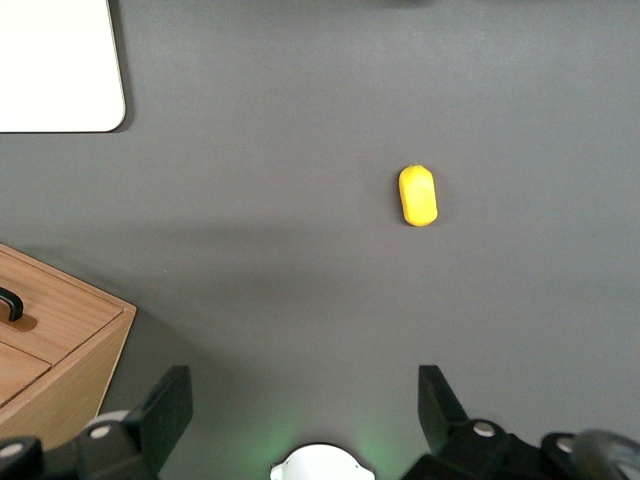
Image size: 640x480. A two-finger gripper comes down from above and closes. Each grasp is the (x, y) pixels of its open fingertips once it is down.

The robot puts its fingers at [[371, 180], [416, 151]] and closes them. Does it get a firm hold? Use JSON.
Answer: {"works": false, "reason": "misses"}

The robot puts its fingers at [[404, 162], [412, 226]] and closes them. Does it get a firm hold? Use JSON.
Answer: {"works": true}

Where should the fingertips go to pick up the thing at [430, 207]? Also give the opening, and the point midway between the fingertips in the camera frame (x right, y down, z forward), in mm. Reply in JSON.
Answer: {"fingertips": [[392, 197], [439, 190]], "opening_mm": 62, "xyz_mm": [122, -62, 517]}

